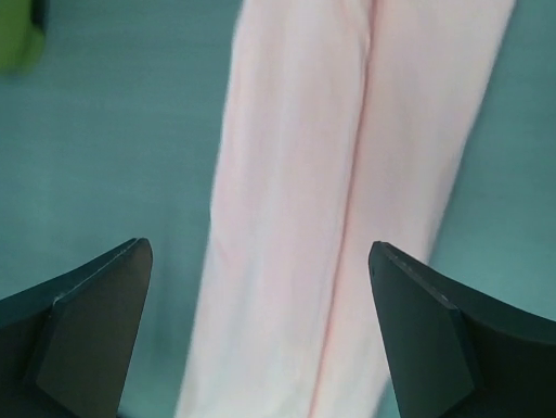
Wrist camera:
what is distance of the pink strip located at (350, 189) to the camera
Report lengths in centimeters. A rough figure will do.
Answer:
33 centimeters
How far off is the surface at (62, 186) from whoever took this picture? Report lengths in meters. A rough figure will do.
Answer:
0.50 meters
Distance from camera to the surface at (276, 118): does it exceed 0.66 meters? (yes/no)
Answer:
No
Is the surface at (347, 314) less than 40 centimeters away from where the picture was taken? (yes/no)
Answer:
Yes
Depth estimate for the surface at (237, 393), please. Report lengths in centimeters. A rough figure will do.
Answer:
39 centimeters
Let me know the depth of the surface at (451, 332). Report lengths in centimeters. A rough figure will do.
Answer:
9 centimeters
